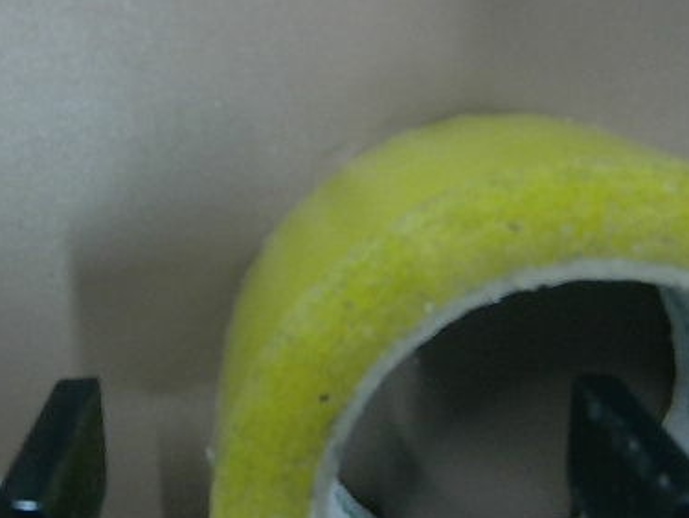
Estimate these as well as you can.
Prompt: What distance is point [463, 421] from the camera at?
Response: 182 mm

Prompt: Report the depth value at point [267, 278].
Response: 147 mm

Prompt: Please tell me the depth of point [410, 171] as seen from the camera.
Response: 135 mm

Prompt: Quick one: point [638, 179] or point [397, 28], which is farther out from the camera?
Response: point [397, 28]

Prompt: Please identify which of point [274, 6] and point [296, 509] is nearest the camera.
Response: point [296, 509]

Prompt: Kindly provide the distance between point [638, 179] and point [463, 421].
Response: 78 mm

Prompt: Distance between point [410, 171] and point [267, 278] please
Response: 31 mm

